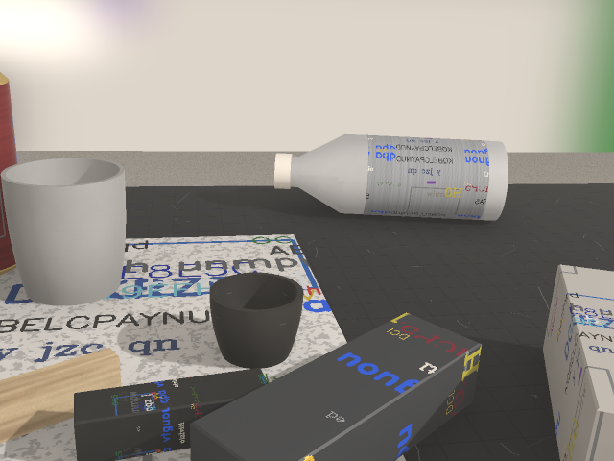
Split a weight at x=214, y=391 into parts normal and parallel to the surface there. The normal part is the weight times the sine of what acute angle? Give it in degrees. around 90°
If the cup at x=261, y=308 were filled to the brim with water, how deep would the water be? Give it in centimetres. around 3 centimetres
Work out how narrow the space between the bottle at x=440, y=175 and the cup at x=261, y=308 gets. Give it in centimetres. around 19 centimetres
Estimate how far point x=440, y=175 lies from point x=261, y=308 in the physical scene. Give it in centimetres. around 23 centimetres
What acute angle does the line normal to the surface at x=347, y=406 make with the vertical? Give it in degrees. around 0°
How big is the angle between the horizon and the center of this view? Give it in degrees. around 20°
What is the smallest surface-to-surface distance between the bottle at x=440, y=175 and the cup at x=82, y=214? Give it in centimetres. around 16 centimetres
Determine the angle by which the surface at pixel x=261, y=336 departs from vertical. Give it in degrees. around 8°
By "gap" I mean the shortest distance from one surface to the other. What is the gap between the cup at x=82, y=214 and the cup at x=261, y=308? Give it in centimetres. around 8 centimetres
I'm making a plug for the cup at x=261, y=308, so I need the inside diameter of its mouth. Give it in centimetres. around 4 centimetres
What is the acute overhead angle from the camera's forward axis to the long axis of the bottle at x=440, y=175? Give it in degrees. around 89°
